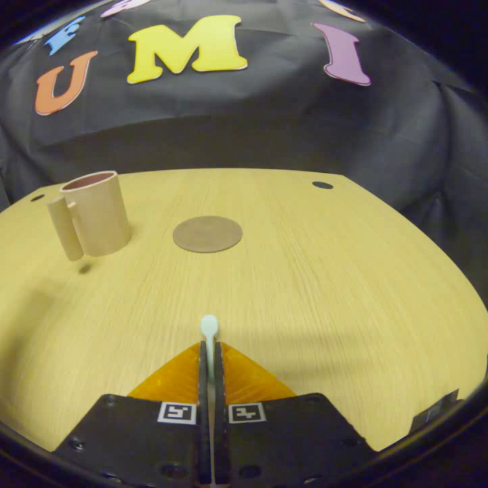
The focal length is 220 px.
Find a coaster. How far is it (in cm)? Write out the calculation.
Position in the image: (206, 234)
Edges: (173, 234), (242, 234)
Size in the image = 242 - 173 = 69 px
True size ~ 9.6 cm
Depth = focal length * true size / size in the image = 220 * 9.6 / 69 = 30.6 cm
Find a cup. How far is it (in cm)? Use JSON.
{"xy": [85, 211], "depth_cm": 22.0}
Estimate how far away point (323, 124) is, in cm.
45.0
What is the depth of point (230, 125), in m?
0.504
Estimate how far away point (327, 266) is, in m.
0.228
